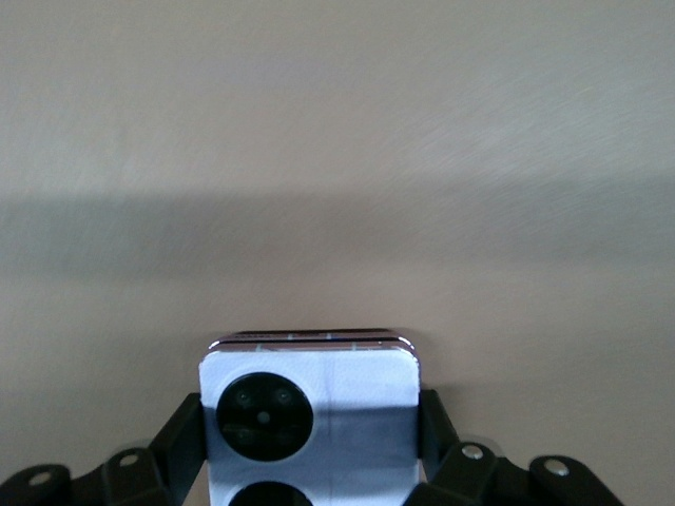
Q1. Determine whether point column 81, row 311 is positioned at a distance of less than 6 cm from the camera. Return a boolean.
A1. false

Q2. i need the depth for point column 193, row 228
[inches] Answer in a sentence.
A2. The range from the camera to point column 193, row 228 is 5.7 in.

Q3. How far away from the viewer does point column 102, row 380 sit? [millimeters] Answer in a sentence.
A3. In this image, the depth of point column 102, row 380 is roughly 154 mm.

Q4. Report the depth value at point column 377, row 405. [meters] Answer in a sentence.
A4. From the viewpoint of this photo, point column 377, row 405 is 0.135 m away.

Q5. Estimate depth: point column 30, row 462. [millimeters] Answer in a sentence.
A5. In camera coordinates, point column 30, row 462 has a depth of 158 mm.

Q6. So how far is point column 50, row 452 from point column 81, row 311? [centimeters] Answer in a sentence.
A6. The distance of point column 50, row 452 from point column 81, row 311 is about 6.0 cm.

